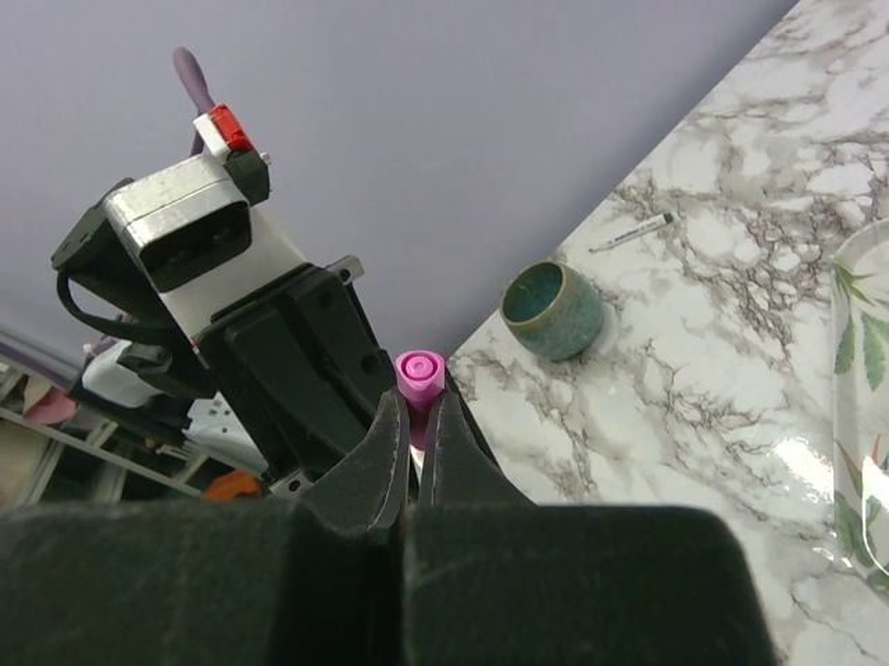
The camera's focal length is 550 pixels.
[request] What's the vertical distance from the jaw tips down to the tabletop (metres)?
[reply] 0.369 m
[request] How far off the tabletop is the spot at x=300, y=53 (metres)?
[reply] 0.409 m
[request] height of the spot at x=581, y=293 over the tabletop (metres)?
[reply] 0.060 m
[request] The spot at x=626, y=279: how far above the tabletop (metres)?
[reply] 0.000 m
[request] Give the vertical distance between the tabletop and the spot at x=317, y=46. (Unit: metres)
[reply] 0.400 m
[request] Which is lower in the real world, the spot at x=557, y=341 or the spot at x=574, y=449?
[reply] The spot at x=574, y=449
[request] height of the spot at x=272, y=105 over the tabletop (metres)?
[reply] 0.398 m
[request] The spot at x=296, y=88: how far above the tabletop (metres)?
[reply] 0.389 m
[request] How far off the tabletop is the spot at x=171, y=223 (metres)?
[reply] 0.440 m
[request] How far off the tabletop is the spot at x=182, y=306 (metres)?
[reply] 0.417 m
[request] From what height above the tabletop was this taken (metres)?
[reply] 0.454 m
